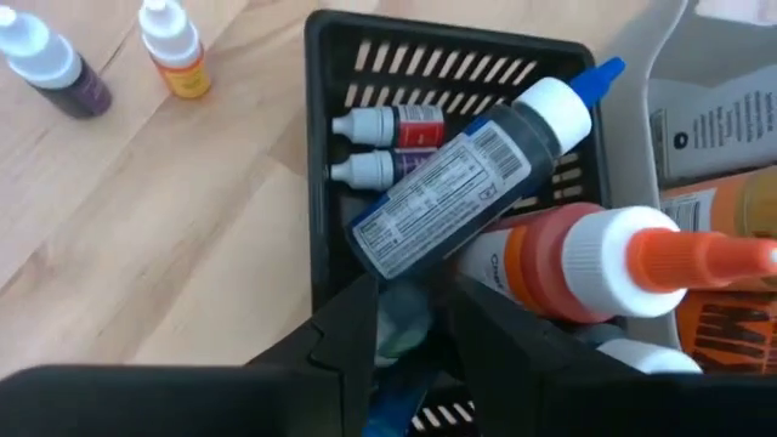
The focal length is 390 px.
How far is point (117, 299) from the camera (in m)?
0.148
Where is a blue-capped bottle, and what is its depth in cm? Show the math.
Location: (492, 165)
Edges: (368, 267), (620, 61)
Span in the image = √((620 − 368)² + (267 − 61)²) = 325 px
Physical span ≈ 11.7 cm
Depth = focal length × physical span / span in the image = 390 × 11.7 / 325 = 14.0 cm
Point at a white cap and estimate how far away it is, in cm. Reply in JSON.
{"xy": [44, 60], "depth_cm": 11.9}
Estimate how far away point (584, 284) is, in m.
0.093
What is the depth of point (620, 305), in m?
0.088
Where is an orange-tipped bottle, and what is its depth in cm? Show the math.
Location: (589, 262)
Edges: (617, 209), (617, 315)
Span in the image = 315 − 209 = 106 px
Physical span ≈ 2.5 cm
Depth = focal length × physical span / span in the image = 390 × 2.5 / 106 = 9.2 cm
